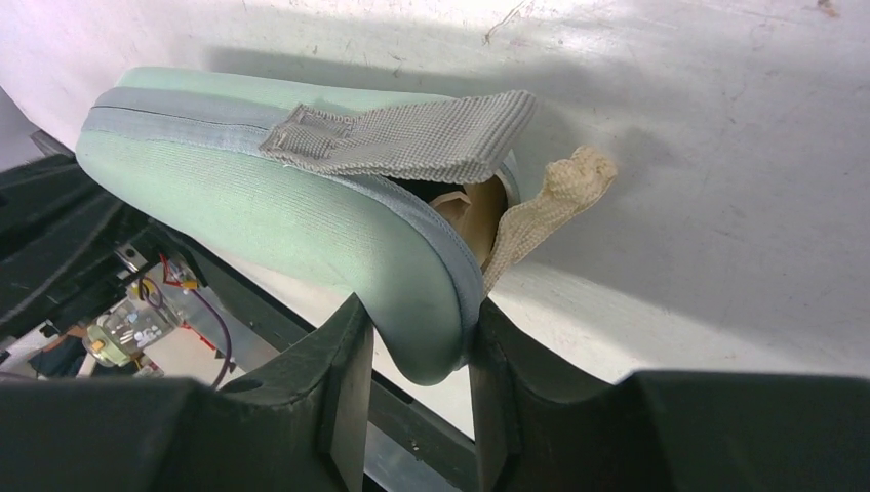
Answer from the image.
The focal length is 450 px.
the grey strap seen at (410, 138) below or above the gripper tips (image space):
Above.
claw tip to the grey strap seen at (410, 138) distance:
2.7 inches.
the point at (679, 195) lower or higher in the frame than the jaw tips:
Higher.
